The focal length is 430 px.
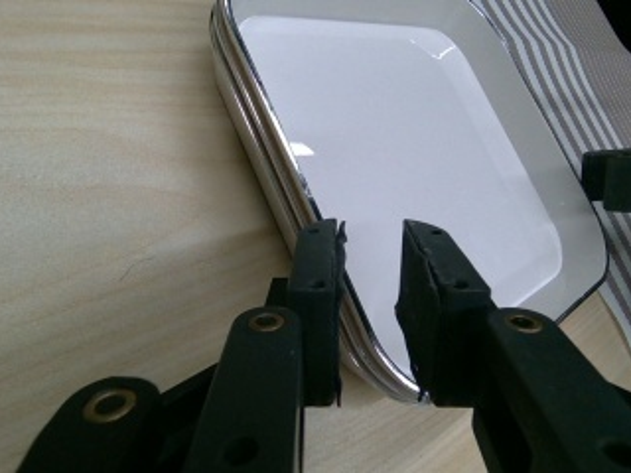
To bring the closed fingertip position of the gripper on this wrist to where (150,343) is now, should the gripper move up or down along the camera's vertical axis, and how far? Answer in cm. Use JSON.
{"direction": "down", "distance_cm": 2.0}

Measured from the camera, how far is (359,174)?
0.164m

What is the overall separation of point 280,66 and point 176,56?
3.7cm

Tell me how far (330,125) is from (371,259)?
0.178 ft

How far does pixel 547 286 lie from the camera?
197 millimetres

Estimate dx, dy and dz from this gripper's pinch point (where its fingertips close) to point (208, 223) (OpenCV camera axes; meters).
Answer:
(-0.047, -0.011, 0.017)

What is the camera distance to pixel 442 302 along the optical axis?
0.070 m

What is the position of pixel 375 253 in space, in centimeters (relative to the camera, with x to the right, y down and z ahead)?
(2.2, 0.6, 15.5)

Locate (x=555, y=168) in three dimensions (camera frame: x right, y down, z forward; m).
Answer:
(0.120, -0.034, 0.207)

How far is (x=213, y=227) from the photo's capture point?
5.16 inches

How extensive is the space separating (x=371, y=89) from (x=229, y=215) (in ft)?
0.298

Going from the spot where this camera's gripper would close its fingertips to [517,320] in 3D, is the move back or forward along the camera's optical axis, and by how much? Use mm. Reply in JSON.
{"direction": "back", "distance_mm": 45}

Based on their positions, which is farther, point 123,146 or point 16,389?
point 123,146

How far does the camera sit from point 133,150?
0.127 meters

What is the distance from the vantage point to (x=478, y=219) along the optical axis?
192 millimetres

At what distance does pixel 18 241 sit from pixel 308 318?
0.251ft

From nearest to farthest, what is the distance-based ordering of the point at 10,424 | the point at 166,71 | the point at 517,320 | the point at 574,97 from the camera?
the point at 517,320
the point at 10,424
the point at 166,71
the point at 574,97

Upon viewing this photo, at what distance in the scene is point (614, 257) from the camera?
0.258 meters

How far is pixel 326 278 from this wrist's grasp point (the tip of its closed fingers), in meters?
0.037

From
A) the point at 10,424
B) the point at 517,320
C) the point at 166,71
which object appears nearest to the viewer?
the point at 517,320

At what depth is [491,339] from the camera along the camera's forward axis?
0.213 feet

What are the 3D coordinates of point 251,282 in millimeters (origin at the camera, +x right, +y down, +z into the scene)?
(-19, 14, 131)

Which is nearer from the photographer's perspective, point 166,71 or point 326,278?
point 326,278

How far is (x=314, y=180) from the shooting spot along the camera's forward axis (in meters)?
0.152

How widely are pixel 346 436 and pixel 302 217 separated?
0.229 ft

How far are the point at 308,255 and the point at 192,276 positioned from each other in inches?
1.96

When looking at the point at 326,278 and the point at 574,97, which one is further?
the point at 574,97
